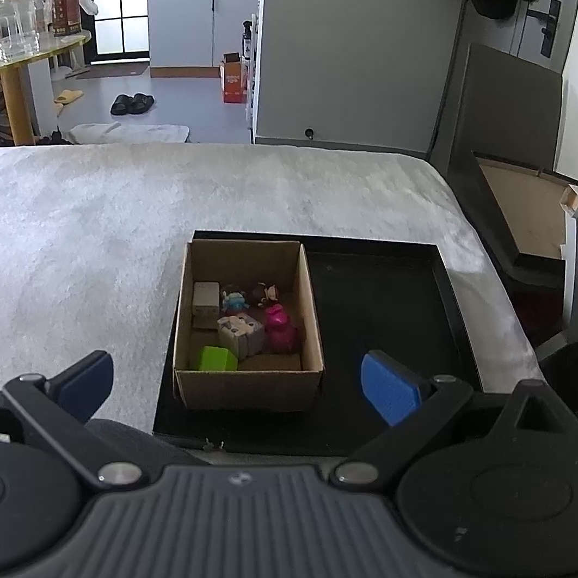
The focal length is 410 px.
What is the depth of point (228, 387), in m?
0.362
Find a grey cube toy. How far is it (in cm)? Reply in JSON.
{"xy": [241, 331], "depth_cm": 43.7}
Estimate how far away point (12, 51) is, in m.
0.778
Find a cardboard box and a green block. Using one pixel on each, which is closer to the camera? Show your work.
Cardboard box: at (248, 388), depth ~ 36.3 cm
Green block: at (218, 359), depth ~ 40.4 cm
Depths: 36.3 < 40.4
Answer: cardboard box
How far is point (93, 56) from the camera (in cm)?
285.6
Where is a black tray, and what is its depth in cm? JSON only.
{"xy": [386, 309], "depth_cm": 53.0}
